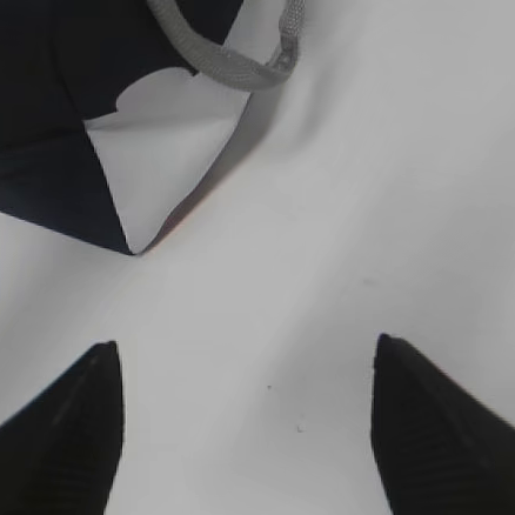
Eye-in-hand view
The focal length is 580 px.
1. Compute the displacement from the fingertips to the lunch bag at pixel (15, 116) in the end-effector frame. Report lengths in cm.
left: 9.9 cm, up: 2.5 cm and forward: 16.2 cm
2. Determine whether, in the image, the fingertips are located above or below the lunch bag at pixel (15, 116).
below
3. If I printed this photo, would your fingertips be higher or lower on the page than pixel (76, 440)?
higher
